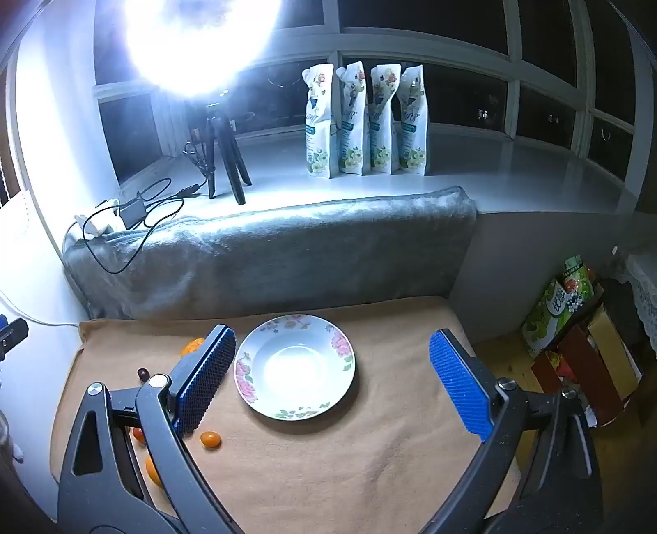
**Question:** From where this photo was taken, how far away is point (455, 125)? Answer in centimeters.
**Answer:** 81.6 cm

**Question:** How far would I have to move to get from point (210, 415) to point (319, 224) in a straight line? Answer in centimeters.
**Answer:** 32.4 cm

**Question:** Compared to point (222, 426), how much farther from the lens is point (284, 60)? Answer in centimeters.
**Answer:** 33.7 cm

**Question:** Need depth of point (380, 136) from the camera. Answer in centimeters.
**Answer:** 42.5 cm

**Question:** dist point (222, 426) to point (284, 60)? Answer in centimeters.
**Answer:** 95.0 cm

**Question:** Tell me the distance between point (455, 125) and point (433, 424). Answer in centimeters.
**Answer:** 101.2 cm

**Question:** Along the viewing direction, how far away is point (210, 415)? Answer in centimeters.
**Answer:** 29.4 cm

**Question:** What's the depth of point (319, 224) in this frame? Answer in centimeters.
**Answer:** 33.2 cm

